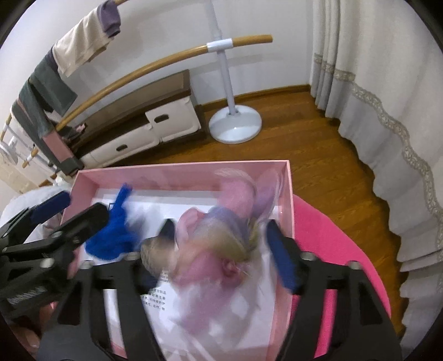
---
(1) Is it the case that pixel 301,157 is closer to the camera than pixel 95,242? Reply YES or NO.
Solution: NO
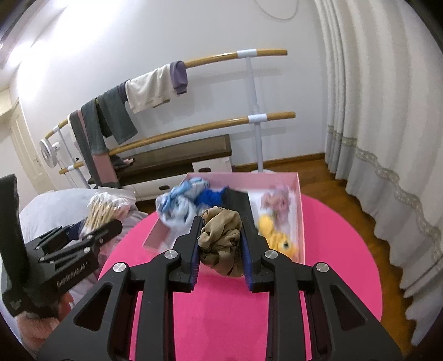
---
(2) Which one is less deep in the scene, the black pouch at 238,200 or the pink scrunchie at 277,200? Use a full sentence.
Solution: In the depth comparison of the black pouch at 238,200 and the pink scrunchie at 277,200, the closer one is the pink scrunchie.
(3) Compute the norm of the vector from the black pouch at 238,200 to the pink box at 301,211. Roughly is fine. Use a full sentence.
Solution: The real-world distance between the black pouch at 238,200 and the pink box at 301,211 is approximately 139 mm.
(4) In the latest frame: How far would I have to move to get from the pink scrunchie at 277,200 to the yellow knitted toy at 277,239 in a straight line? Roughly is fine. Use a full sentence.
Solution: Between the pink scrunchie at 277,200 and the yellow knitted toy at 277,239, the distance is 77 mm.
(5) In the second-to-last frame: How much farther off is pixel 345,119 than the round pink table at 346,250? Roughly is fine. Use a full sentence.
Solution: Along the optical axis, pixel 345,119 is offset behind the round pink table at 346,250 by 783 mm.
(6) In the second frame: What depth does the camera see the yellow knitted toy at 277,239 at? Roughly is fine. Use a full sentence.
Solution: The estimated depth of the yellow knitted toy at 277,239 from the camera is 274 mm.
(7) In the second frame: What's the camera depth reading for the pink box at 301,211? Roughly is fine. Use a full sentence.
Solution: The pink box at 301,211 has a depth from the camera of 313 mm.
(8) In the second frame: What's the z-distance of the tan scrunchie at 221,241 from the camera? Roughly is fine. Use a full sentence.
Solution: By my estimate, the tan scrunchie at 221,241 is 93 mm from the camera.
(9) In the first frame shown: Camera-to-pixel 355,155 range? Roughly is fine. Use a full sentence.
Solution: The camera sees pixel 355,155 at a depth of 977 mm.
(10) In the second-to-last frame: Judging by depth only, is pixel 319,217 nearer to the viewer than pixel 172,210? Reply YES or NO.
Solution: YES
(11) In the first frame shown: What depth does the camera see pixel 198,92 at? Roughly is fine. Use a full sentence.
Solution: The depth at pixel 198,92 is 1321 mm.
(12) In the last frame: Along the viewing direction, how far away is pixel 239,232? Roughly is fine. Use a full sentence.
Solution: Looking through the camera, pixel 239,232 is about 100 mm away.
